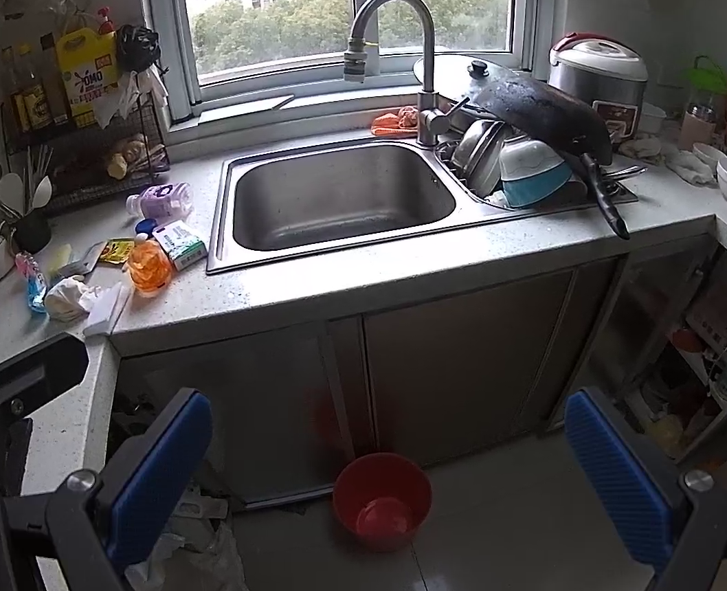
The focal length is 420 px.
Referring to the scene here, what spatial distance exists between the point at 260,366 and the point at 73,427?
299 mm

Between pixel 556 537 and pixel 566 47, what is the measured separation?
1.229 meters

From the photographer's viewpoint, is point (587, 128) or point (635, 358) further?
point (635, 358)

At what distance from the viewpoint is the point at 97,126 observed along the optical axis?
78.2 centimetres

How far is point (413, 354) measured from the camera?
70.3cm

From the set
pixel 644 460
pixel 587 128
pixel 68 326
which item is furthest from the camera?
pixel 587 128

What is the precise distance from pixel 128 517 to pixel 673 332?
1.179 meters

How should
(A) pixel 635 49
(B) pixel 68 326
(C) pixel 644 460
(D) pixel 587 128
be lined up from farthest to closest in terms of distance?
(A) pixel 635 49
(D) pixel 587 128
(B) pixel 68 326
(C) pixel 644 460

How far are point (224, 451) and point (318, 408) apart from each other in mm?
231

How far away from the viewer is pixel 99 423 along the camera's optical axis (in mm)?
426

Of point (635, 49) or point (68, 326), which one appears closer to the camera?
point (68, 326)

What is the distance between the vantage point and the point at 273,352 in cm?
60.8

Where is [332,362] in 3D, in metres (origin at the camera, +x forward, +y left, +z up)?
(0.655, 0.048, -0.105)

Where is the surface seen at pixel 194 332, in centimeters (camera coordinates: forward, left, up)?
(53.0, 22.6, -5.2)

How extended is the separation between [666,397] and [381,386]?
0.902m

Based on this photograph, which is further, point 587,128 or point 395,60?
point 395,60

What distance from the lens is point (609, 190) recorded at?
0.661 meters

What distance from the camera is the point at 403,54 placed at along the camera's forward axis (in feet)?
3.182

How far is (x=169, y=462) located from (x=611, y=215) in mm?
623

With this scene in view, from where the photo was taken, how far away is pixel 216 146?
2.984 feet

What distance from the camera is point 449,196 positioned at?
2.387ft

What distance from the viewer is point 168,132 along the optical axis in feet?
2.833

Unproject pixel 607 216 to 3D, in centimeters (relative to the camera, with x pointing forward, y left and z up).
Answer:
(53.8, -35.8, 11.3)
